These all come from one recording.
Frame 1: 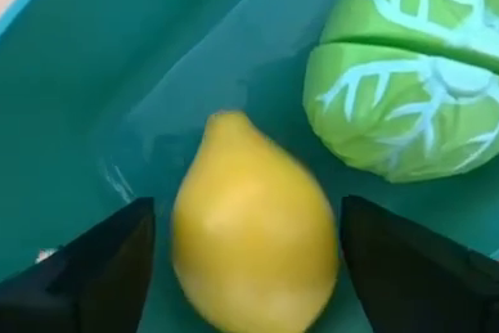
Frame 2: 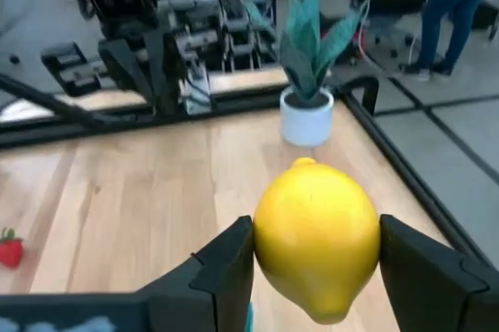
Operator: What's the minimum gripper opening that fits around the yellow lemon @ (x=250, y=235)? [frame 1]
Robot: Around 4.4 centimeters, I'd say.
